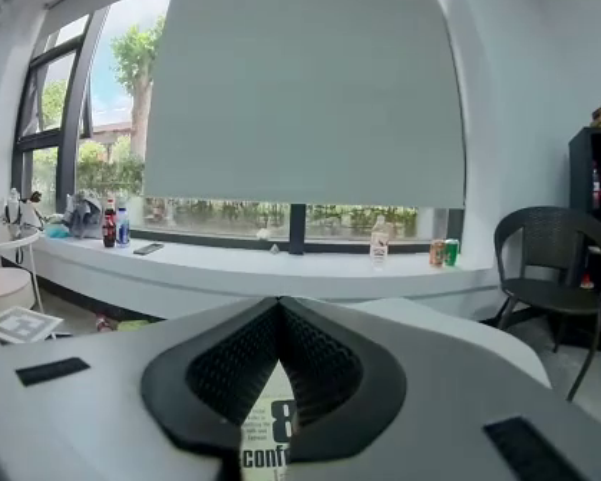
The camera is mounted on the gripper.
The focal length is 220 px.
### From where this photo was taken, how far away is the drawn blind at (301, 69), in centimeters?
About 84.3 cm.

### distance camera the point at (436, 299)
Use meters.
About 0.910 m.

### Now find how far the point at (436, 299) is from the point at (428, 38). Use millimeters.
About 1385 mm.

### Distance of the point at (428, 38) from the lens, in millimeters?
About 804 mm.

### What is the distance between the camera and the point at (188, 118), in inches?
About 34.7 in.

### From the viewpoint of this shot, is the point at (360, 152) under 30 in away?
No.

